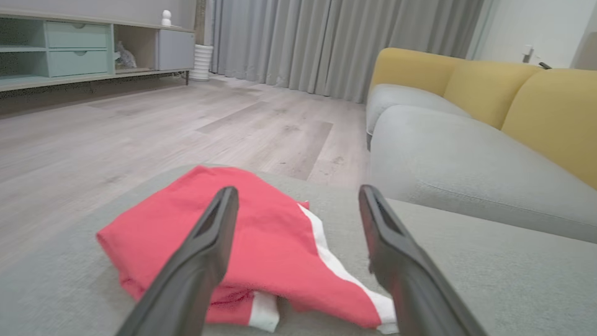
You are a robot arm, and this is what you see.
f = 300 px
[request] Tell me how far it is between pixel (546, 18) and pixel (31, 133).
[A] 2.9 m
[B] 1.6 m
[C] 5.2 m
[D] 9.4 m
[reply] [A] 2.9 m
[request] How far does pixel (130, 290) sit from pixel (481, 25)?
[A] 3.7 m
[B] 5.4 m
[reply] [A] 3.7 m
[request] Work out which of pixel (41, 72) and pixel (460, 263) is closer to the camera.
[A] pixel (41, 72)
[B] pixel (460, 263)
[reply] [B] pixel (460, 263)
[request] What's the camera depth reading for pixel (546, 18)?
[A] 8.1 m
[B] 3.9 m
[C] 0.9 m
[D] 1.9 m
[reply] [D] 1.9 m
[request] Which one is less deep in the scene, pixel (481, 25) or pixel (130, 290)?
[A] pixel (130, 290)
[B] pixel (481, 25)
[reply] [A] pixel (130, 290)
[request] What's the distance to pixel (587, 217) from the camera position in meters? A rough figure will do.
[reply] 0.6 m
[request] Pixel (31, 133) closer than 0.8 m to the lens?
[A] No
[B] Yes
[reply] [A] No
